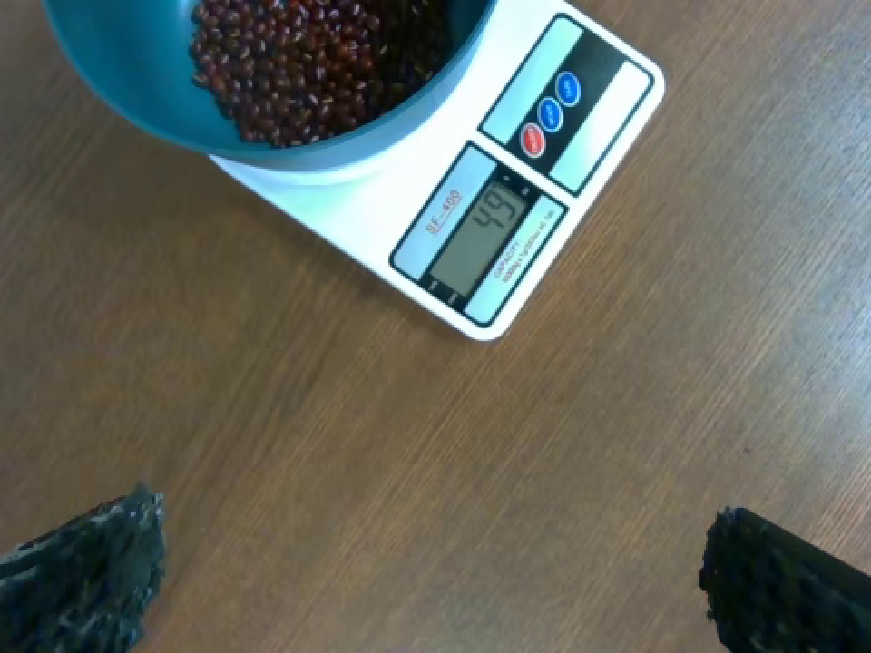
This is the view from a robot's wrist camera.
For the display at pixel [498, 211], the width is 0.020m.
